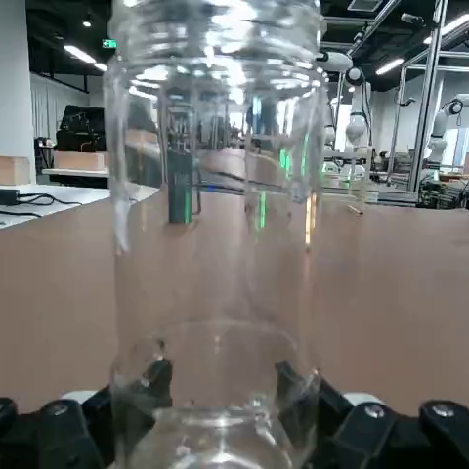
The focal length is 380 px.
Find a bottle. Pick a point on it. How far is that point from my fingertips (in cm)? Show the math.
Where the fingertips would meet: at (227, 362), depth ≈ 15.6 cm
Bottle: at (217, 88), depth ≈ 8.3 cm
Ahead = object depth − fingertip depth = 8.3 − 15.6 = -7.3 cm
Right of the fingertips ≈ 0.2 cm
Down from the fingertips ≈ -8.4 cm
Distance = √(ahead² + right² + down²) = √((-7.3)² + 0.2² + (-8.4)²) = 11.1 cm
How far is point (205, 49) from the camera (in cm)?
8.1
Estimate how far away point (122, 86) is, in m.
0.083
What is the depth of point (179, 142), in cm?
8.5
